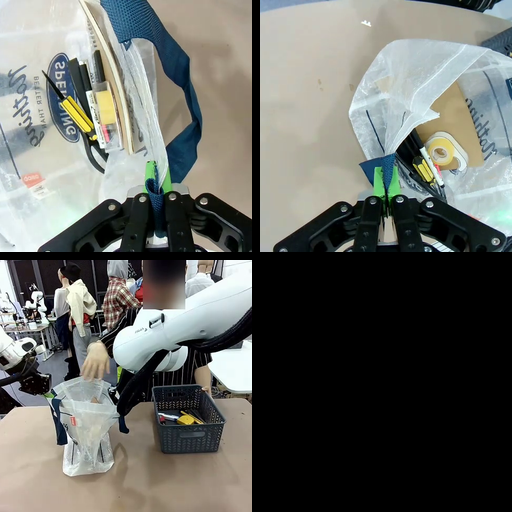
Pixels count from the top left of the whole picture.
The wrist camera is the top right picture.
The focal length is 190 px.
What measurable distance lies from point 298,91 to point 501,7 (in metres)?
1.63

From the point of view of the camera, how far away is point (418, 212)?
0.10 m

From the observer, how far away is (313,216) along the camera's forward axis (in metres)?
0.32

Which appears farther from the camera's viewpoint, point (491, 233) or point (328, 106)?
point (328, 106)

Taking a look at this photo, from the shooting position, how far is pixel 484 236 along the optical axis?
2.81 inches

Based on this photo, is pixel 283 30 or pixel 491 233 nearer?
pixel 491 233

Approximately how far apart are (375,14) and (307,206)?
1.355 ft

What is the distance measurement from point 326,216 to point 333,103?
10.57 inches

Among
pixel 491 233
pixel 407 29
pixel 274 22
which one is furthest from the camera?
pixel 407 29

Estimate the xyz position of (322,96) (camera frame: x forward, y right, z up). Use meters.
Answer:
(0.332, -0.117, 0.054)

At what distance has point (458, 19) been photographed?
42.0cm

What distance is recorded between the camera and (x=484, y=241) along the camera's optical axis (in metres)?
0.07

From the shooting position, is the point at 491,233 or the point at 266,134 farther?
the point at 266,134

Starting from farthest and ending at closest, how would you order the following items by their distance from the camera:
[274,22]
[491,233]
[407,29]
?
[407,29] → [274,22] → [491,233]

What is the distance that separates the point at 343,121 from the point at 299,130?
0.275 feet

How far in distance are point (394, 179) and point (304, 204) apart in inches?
10.66

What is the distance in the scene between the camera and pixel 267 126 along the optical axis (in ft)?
0.99

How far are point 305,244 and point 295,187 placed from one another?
28.1 centimetres

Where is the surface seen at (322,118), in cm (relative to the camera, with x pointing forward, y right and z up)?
(33.2, -11.6, 1.5)

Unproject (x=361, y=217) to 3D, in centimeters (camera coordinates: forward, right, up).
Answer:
(9.2, -1.4, -4.8)

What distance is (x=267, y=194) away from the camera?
0.30m

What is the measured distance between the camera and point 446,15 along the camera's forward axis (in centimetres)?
40.9

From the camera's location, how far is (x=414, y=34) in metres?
0.38
